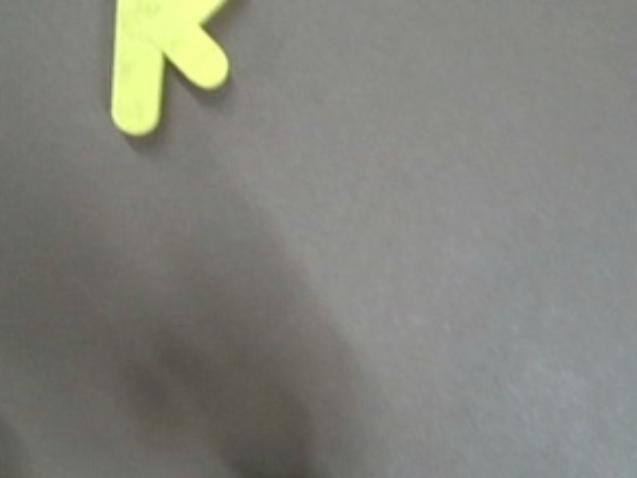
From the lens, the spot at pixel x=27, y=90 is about 0.159m away.
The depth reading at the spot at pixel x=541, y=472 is 0.179m.
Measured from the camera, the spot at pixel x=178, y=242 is 0.165m away.
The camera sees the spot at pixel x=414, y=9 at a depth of 0.165m.
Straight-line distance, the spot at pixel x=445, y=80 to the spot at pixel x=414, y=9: 0.014m.
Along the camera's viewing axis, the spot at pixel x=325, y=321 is 0.170m out.
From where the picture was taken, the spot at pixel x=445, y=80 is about 0.168m away.
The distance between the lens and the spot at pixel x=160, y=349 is 0.167m.
